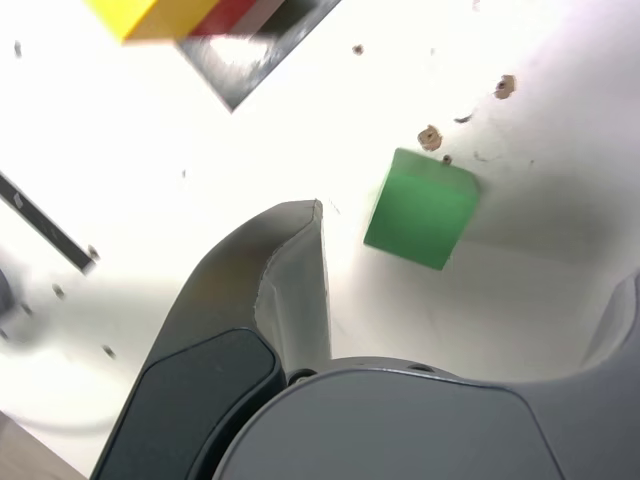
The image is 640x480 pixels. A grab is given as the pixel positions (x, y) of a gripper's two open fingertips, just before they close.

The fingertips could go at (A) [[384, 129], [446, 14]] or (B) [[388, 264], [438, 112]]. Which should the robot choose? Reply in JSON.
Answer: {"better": "B", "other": "misses"}

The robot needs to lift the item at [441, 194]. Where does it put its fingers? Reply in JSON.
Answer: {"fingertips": [[360, 180], [476, 219]]}

